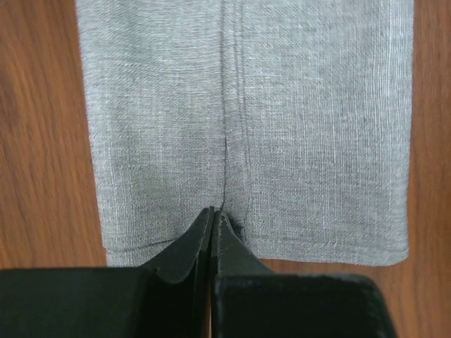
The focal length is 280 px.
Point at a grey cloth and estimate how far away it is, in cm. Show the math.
Position in the image: (263, 110)
Opposite edges: (90, 132), (409, 132)
Span in pixels = 409 - 90 = 319 px
Actual span ≈ 16.1 cm
Depth = focal length * actual span / span in pixels = 280 * 16.1 / 319 = 14.1 cm
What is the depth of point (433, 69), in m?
0.138
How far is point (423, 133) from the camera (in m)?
0.143
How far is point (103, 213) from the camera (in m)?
0.148
